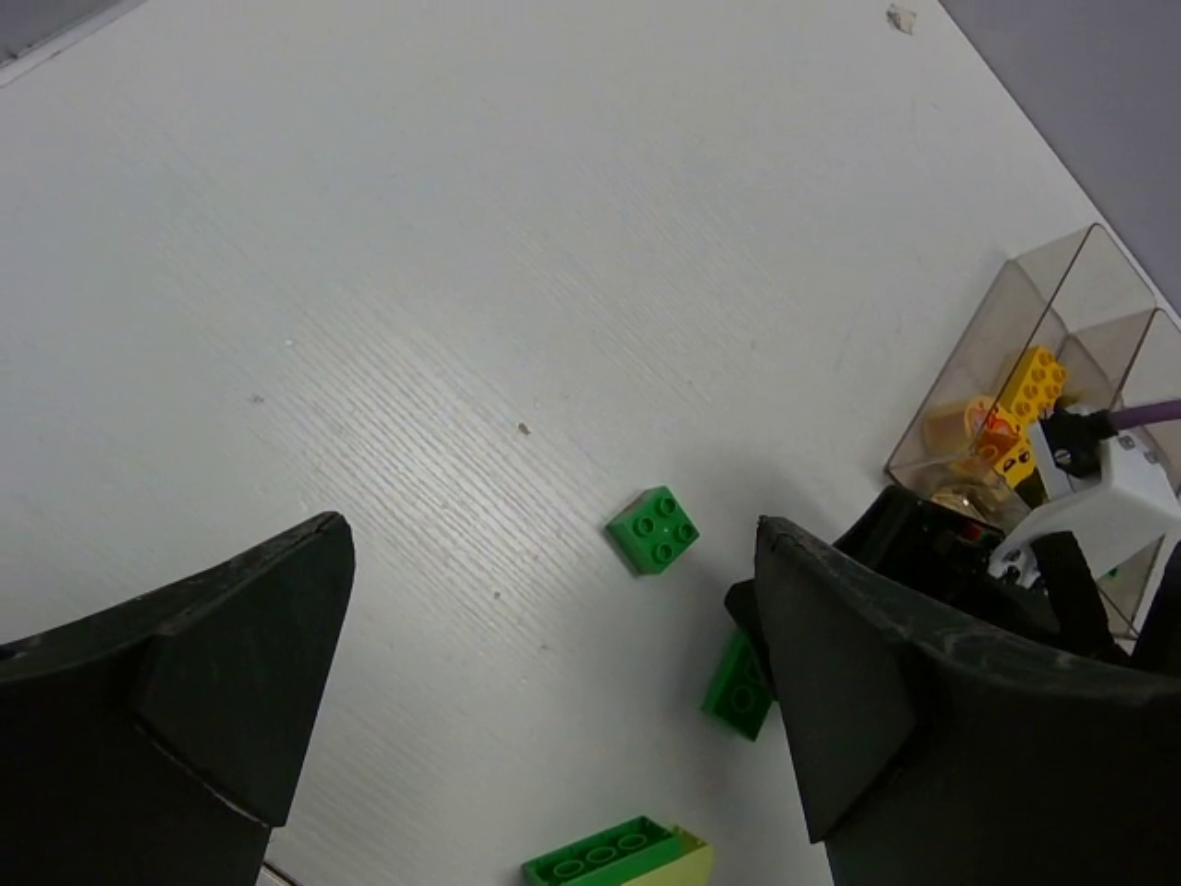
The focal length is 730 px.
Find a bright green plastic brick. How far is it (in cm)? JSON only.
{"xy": [620, 853], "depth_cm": 32.7}
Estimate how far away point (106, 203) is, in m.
0.296
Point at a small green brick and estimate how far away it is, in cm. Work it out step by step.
Position in the image: (654, 530)
Edge pixels: (624, 553), (682, 510)
Size in the image = sqrt((682 - 624)^2 + (553 - 510)^2) = 72 px
Actual size: about 3.6 cm
Depth = focal length * actual size / size in the image = 730 * 3.6 / 72 = 36.5 cm
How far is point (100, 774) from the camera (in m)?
0.073
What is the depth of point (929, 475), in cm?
42.6
